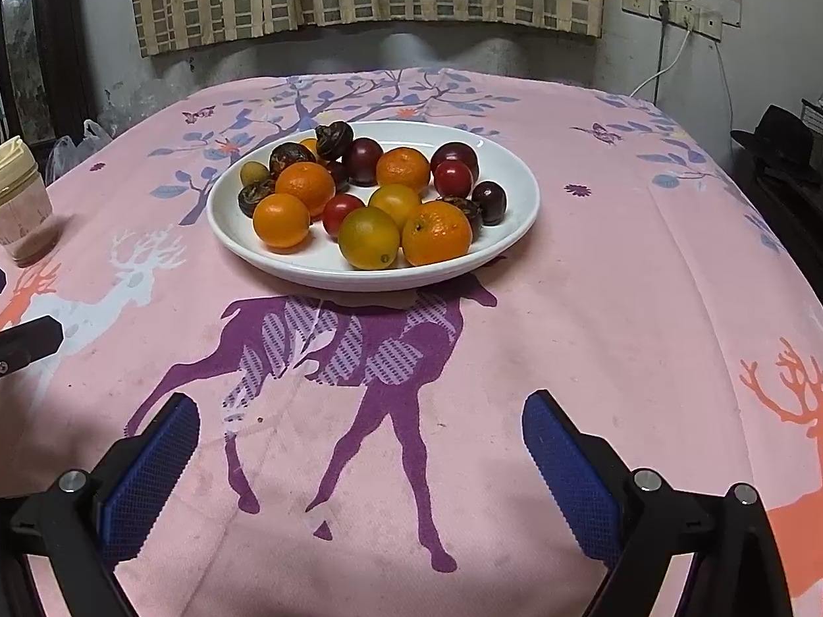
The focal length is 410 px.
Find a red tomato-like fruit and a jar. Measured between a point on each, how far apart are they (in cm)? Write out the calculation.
Red tomato-like fruit: pixel (343, 203), depth ≈ 27.2 cm
Jar: pixel (24, 233), depth ≈ 30.5 cm
Gap across the image ≈ 33.1 cm
Depth gap = 30.5 - 27.2 = 3.3 cm
Total distance = √(gap across the image² + depth gap²) = √(33.1² + 3.3²) = 33.3 cm
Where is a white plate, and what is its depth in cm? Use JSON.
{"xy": [317, 253], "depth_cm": 27.6}
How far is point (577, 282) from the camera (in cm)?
23.6
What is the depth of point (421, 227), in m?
0.234
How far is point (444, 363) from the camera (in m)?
0.203
